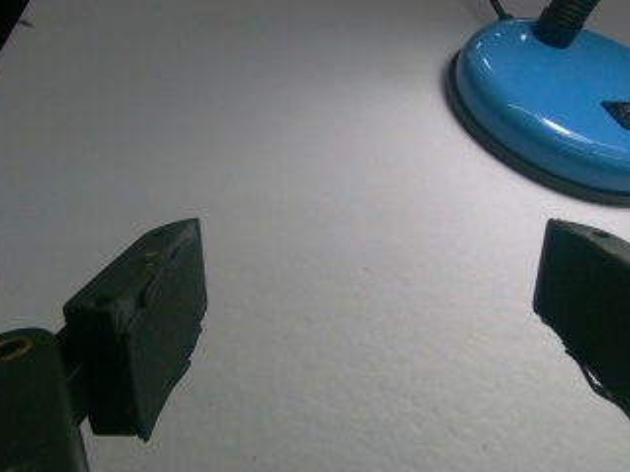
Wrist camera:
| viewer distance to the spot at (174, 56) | 22.7 cm. |
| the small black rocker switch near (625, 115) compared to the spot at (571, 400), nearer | The spot at (571, 400). |
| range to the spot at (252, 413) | 12.4 cm. |
